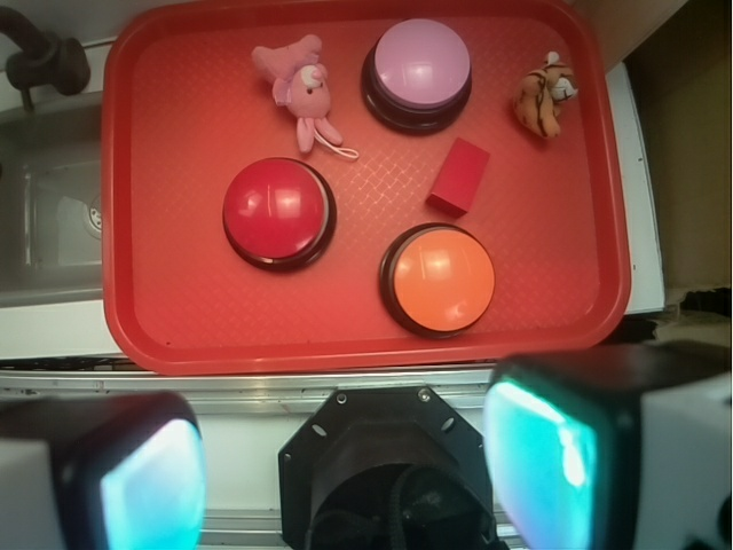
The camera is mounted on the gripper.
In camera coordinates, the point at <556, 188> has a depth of 0.304 meters.
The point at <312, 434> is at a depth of 0.256 meters.
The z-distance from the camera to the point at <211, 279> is 0.298 meters.
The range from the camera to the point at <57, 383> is 0.289 meters.
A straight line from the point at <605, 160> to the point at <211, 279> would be 0.331 meters long.
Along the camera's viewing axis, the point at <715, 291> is 0.266 meters out.
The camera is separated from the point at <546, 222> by 0.302 meters.
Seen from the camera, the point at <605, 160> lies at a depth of 0.293 meters.
